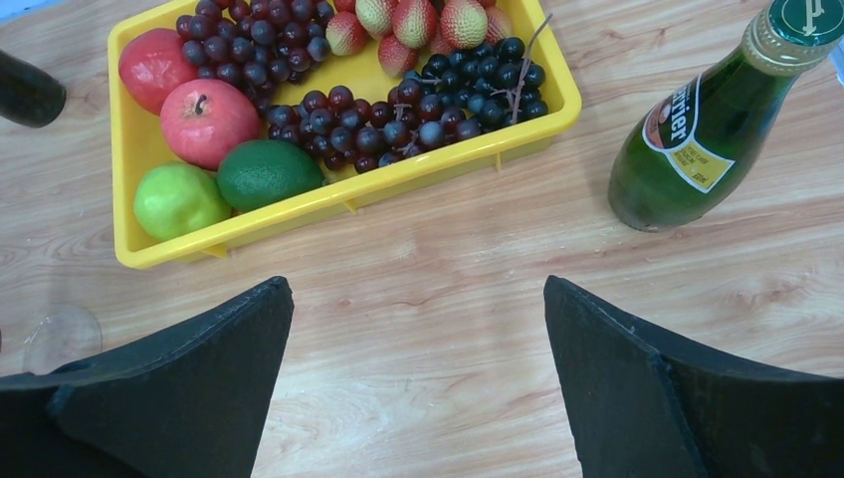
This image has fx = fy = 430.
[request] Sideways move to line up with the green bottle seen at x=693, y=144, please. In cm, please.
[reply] right: 14.3 centimeters
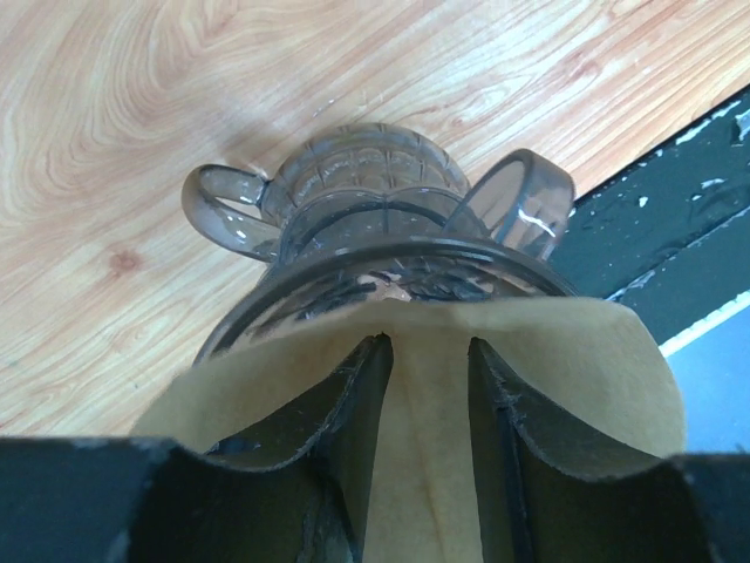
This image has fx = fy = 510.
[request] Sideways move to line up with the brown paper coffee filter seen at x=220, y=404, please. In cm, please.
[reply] left: 4.5 centimeters
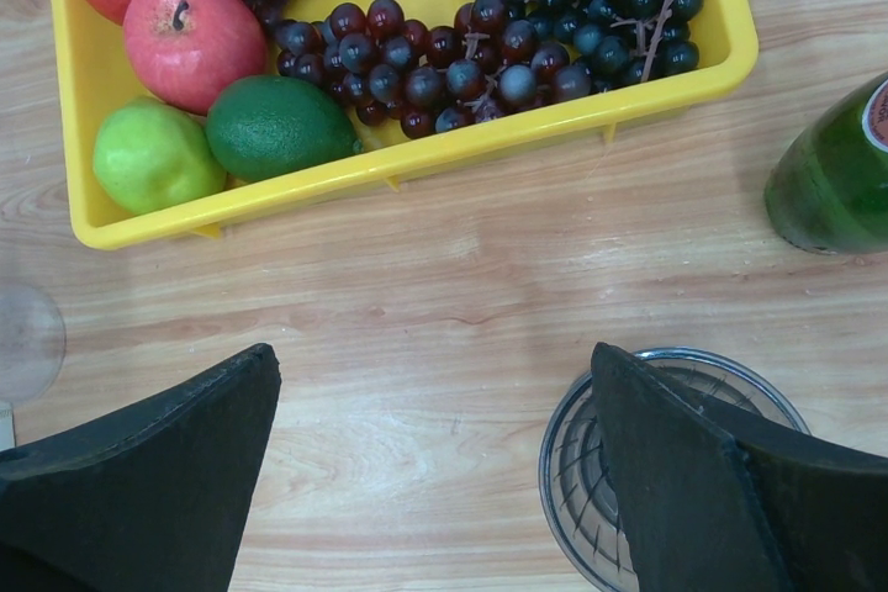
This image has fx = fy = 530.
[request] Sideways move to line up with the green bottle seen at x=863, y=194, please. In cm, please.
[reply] right: 16.8 centimeters
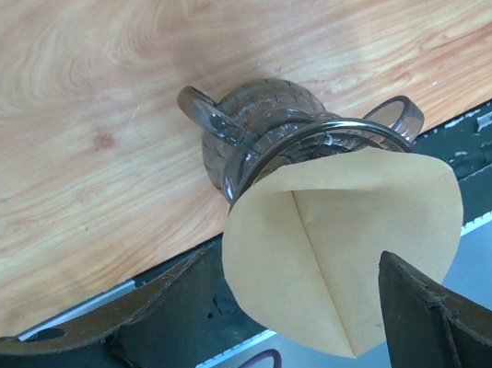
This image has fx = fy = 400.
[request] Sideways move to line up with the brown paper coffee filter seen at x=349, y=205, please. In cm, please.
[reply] right: 2.7 centimeters
